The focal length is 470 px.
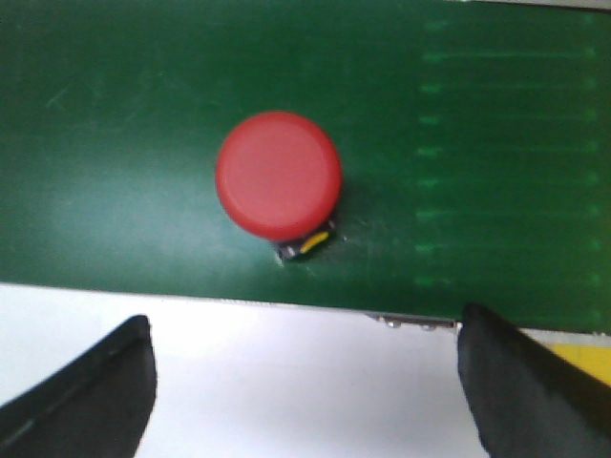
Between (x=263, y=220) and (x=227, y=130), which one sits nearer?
(x=263, y=220)

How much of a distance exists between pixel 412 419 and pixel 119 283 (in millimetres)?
174

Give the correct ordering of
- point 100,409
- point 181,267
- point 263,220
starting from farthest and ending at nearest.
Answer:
point 181,267 > point 263,220 > point 100,409

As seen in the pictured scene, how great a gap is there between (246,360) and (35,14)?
0.207 metres

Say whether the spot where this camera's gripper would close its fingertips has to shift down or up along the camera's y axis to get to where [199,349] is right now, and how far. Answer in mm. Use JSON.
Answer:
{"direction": "down", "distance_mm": 44}

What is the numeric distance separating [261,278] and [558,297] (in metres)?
0.131

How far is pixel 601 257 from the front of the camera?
0.694ft

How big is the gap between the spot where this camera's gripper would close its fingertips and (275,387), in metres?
0.166

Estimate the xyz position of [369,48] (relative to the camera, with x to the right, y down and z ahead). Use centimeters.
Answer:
(3.2, -8.0, 22.4)

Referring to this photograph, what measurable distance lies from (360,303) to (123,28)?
170mm

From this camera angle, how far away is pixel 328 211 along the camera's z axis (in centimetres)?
13.2

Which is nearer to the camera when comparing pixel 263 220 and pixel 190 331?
pixel 263 220

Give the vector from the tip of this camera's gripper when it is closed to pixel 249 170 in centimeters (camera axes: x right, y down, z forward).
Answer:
(-1.8, -4.5, 1.3)

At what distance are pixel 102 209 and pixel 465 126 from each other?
0.170 m

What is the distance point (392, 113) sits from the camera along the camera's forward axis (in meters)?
0.219

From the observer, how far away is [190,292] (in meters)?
0.209

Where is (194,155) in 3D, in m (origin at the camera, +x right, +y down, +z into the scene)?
(-0.050, -0.029, 0.217)

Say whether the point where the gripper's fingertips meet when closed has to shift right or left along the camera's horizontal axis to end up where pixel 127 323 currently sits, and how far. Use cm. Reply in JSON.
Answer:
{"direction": "left", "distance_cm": 4.4}

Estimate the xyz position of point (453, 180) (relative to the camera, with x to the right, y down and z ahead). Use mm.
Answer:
(69, -17, 215)

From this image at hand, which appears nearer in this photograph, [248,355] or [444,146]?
[444,146]

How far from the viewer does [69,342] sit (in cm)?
27.3

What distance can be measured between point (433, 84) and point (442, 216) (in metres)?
0.062

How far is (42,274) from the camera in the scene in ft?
0.689

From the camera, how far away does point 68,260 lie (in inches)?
8.29

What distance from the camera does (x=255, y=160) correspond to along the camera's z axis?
130 mm

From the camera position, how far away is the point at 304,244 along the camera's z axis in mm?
190

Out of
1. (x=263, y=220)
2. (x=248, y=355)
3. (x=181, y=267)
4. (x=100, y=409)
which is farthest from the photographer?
(x=248, y=355)
